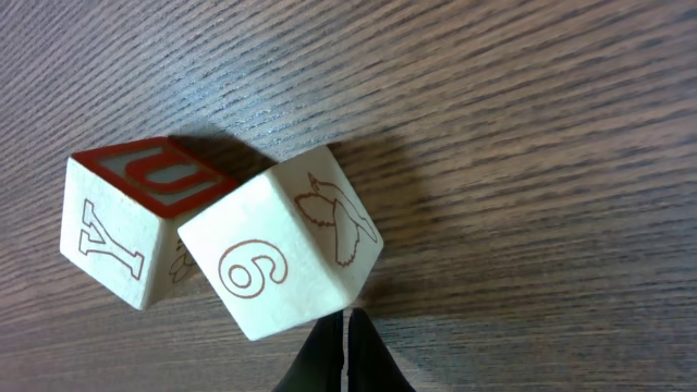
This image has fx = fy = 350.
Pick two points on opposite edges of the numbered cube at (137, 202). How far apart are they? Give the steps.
Actual size ≈ 4.1 cm
Endpoints: (91, 276), (175, 144)
Apparent size = √((175 - 91)² + (276 - 144)²) = 156 px
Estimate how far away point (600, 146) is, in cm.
7.1
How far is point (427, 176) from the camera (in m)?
0.085
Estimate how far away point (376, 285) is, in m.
0.098
